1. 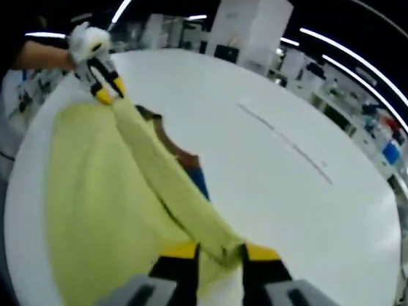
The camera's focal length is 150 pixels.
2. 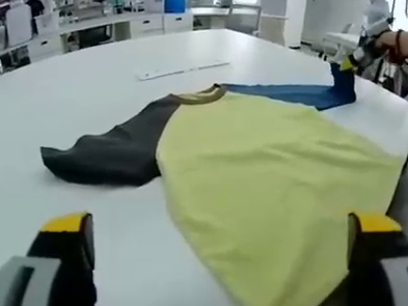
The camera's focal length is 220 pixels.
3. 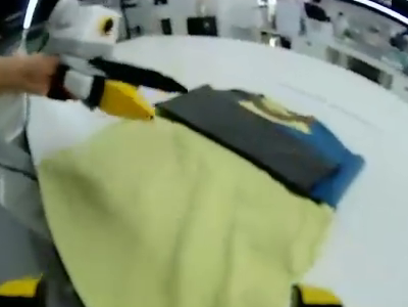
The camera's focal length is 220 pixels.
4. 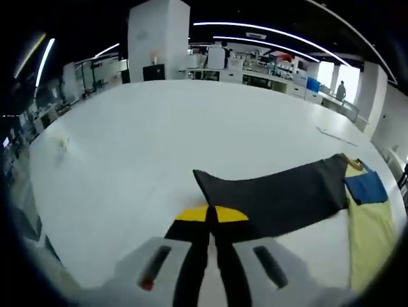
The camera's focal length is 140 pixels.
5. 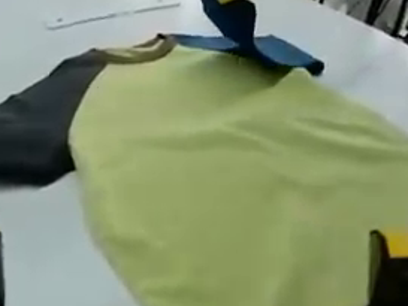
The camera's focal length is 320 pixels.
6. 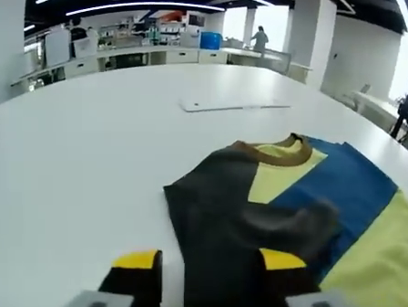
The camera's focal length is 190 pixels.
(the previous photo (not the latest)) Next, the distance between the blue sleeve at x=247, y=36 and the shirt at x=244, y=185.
8.6 in
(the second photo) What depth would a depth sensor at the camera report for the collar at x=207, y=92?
18.3 in
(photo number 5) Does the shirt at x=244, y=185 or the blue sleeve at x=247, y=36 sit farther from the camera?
The blue sleeve
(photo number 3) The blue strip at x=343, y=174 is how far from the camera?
9.6 in
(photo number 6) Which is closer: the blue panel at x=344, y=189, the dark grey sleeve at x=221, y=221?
The dark grey sleeve
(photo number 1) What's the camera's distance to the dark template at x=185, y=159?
7.3 in
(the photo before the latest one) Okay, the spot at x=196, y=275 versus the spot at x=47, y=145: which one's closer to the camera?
The spot at x=196, y=275
